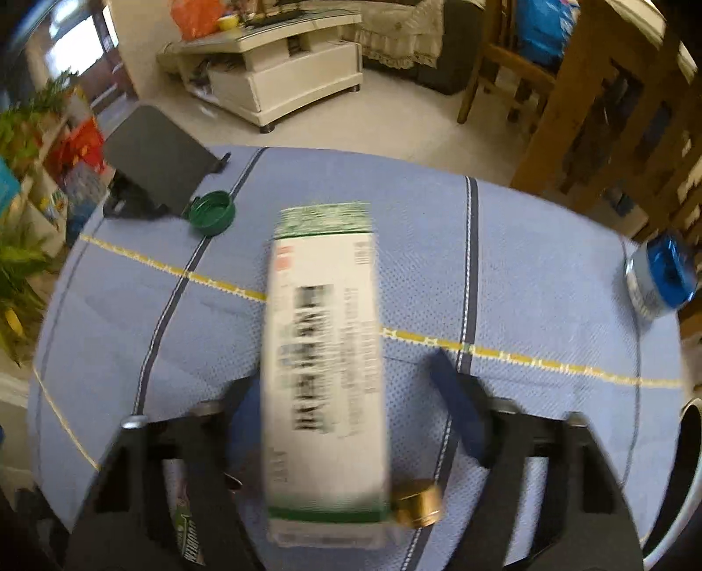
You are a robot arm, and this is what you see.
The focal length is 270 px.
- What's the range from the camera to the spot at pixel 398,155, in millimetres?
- 851 millimetres
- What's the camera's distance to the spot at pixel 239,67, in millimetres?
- 786 millimetres
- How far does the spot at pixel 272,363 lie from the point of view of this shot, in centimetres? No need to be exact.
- 10 centimetres
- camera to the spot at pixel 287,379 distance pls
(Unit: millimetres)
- 94 millimetres
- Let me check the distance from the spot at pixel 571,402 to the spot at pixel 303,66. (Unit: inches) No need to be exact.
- 49 inches
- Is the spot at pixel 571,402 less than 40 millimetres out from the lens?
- No
